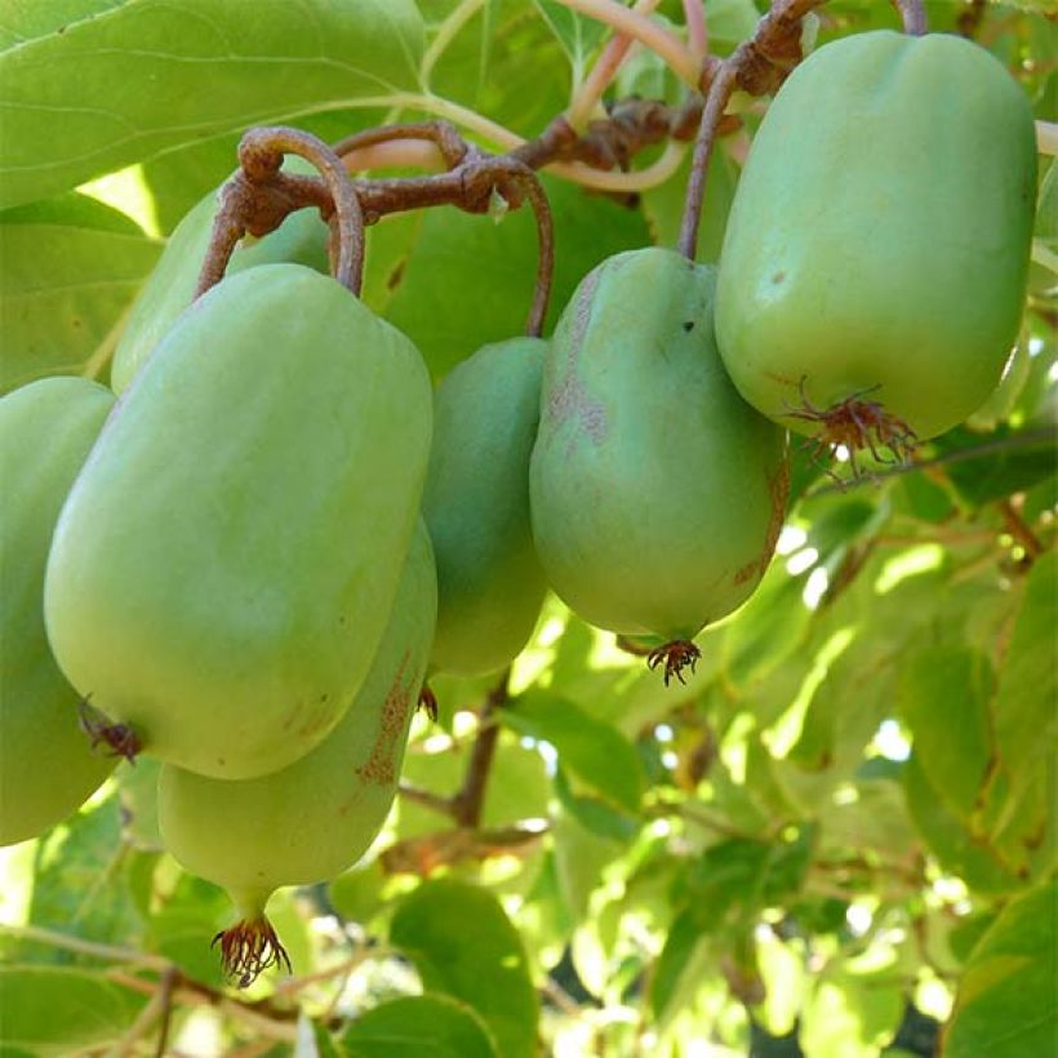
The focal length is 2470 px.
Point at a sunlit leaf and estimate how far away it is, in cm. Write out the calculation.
Location: (950, 720)
Edges: (939, 647), (964, 818)
Span in the image = √((964 - 939)² + (818 - 647)²) = 173 px
Real span ≈ 2.1 cm
Distance = focal length · real span / span in the image = 2470 · 2.1 / 173 = 30.0 cm
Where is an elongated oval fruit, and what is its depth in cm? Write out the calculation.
Location: (245, 524)
Edges: (164, 760), (327, 280)
Span in the image = √((327 - 164)² + (760 - 280)²) = 507 px
Real span ≈ 2.8 cm
Distance = focal length · real span / span in the image = 2470 · 2.8 / 507 = 13.6 cm
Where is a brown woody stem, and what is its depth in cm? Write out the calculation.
Location: (703, 158)
Edges: (683, 253), (724, 65)
Span in the image = √((724 - 683)² + (253 - 65)²) = 192 px
Real span ≈ 1.4 cm
Distance = focal length · real span / span in the image = 2470 · 1.4 / 192 = 18.0 cm
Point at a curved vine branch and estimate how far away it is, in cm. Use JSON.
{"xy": [284, 198], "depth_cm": 16.5}
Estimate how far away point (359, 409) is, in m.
0.145
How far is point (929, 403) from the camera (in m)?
0.149
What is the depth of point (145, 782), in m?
0.261
